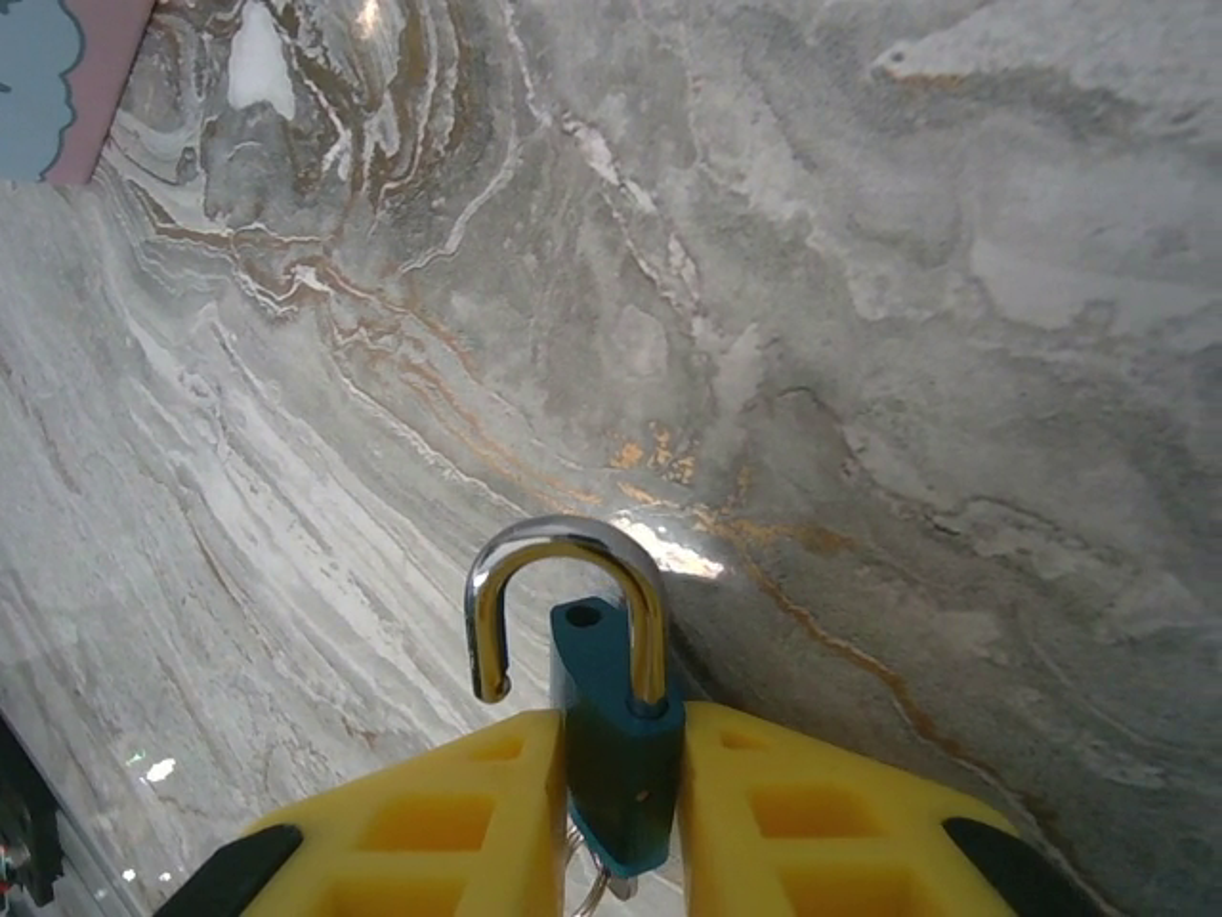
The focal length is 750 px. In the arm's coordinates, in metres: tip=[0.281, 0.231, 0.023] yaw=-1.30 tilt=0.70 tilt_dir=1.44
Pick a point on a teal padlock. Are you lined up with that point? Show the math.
Teal padlock: at (615, 755)
Going straight down, the gripper lands at: (622, 741)
Error right in the picture ≈ 0.004 m
Error up in the picture ≈ 0.003 m
Picture right, in the arm's axes = (cos(yaw), sin(yaw)) = (cos(-1.30), sin(-1.30)) = (0.267, -0.964)
Picture up, in the arm's axes = (-sin(yaw), cos(yaw)) = (0.964, 0.267)
Move = error right · picture right + error up · picture up = 0.004 · (0.267, -0.964) + 0.003 · (0.964, 0.267) = (0.004, -0.003) m
New position = tip + move = (0.281, 0.231) + (0.004, -0.003) = (0.285, 0.228) m
Length of the move = √(0.004² + (-0.003)²) = 0.005 m
Lined up (within 0.02 m)? 0.005 < 0.02, so yes
